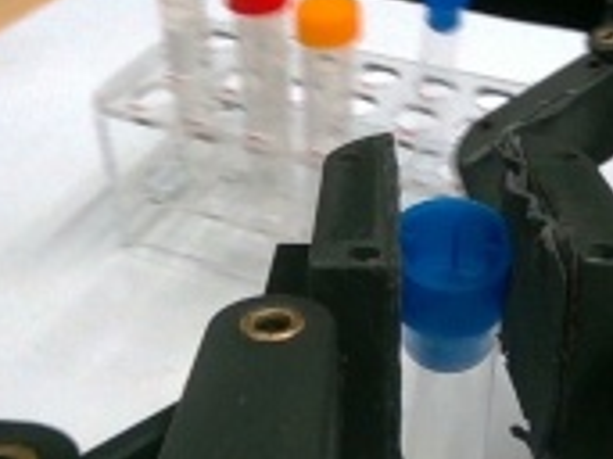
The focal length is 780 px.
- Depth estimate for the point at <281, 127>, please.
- Roughly 278 millimetres
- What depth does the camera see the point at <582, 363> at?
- Roughly 73 millimetres
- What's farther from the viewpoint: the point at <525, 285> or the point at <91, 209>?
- The point at <91, 209>
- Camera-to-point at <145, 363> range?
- Roughly 290 millimetres
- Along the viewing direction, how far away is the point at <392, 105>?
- Roughly 289 millimetres
